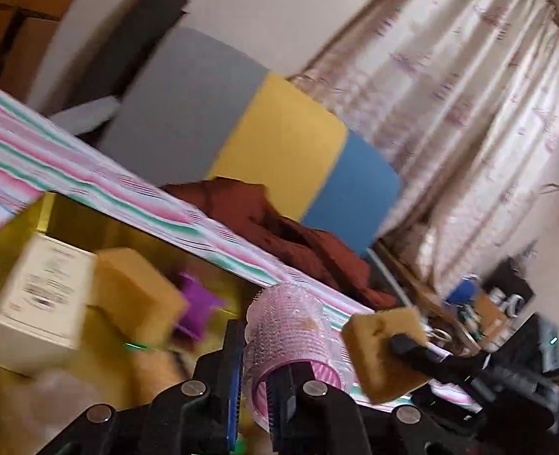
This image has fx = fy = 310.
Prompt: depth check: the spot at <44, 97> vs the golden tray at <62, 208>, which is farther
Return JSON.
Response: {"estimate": "spot at <44, 97>"}

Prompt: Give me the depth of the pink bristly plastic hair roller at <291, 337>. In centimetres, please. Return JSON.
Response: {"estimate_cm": 10.1}

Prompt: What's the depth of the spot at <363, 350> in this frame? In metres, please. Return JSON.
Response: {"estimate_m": 0.213}

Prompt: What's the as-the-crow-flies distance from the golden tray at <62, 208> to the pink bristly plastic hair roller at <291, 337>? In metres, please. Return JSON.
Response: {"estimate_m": 0.247}

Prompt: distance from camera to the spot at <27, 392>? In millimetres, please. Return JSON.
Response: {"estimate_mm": 99}

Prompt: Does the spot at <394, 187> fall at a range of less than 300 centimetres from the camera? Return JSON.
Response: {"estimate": true}

